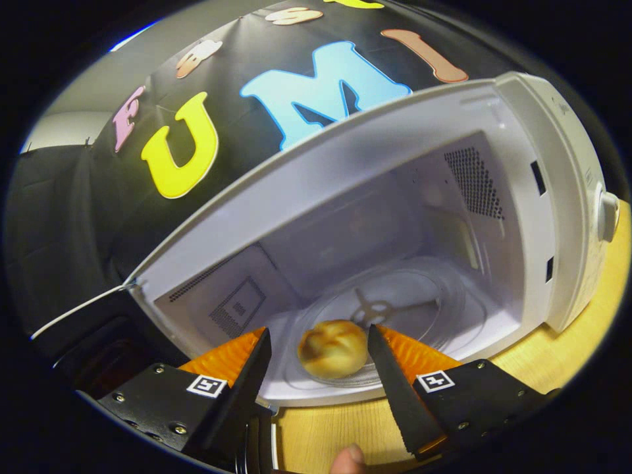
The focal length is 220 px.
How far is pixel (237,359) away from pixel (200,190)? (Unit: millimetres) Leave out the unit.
505
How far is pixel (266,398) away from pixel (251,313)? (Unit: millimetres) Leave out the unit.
115
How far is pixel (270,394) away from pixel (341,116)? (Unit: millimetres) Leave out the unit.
530
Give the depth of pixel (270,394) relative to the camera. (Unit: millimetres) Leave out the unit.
154
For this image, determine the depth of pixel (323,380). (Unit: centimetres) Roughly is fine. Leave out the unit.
16
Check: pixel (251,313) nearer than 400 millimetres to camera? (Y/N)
Y.
